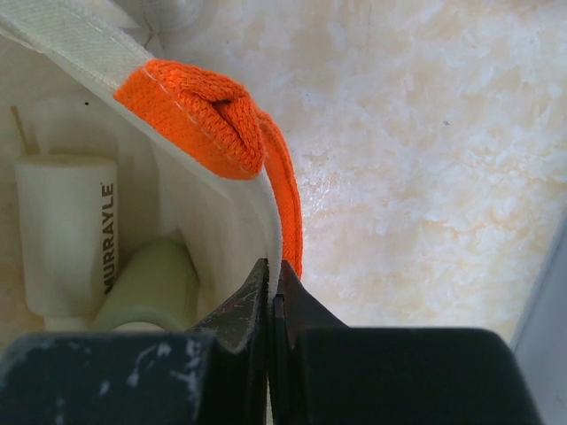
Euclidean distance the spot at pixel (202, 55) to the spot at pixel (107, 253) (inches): 7.2
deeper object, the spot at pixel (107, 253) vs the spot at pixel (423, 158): spot at pixel (423, 158)
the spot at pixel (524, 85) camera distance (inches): 13.2
